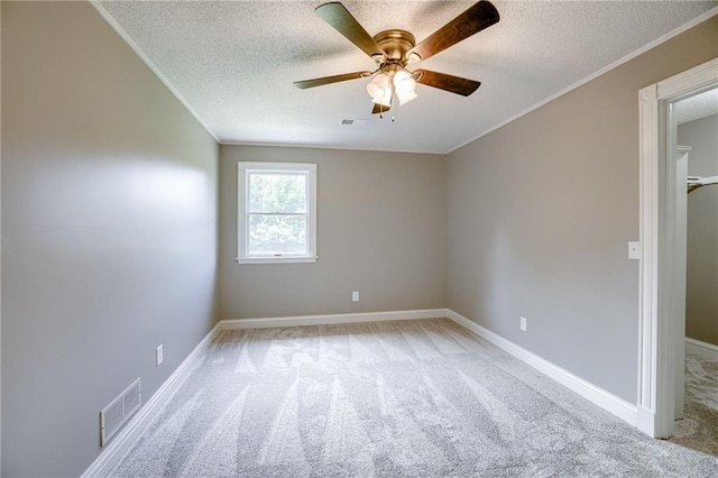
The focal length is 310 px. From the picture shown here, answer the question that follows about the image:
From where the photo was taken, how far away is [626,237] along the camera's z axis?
209 centimetres

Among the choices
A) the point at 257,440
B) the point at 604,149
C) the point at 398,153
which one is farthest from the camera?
the point at 398,153

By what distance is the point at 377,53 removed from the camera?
1650mm

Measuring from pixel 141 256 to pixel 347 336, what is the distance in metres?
2.45

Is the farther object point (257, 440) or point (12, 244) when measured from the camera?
point (257, 440)

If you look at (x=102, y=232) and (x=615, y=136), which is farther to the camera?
(x=615, y=136)

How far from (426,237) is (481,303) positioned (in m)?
1.24

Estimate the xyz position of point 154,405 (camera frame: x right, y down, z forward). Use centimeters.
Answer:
(-143, 116, 214)

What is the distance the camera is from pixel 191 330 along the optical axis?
294cm

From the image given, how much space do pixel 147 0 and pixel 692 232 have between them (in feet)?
17.3

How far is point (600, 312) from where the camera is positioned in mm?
2273

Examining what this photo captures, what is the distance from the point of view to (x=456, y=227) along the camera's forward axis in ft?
14.3

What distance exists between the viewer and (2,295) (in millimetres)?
1071

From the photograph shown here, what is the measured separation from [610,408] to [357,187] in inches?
135

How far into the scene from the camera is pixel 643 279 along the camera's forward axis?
196 centimetres

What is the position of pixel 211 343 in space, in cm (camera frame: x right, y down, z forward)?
(-169, 120, 351)

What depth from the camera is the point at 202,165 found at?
327cm

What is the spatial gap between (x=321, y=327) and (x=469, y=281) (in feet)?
6.78

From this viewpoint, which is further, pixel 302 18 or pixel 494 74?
pixel 494 74

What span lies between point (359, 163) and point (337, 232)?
1.04m

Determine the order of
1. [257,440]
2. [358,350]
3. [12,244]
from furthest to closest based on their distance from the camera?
[358,350] > [257,440] > [12,244]

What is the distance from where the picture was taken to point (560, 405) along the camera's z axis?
7.42ft

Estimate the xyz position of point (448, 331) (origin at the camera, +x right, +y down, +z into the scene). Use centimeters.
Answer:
(114, 119, 392)
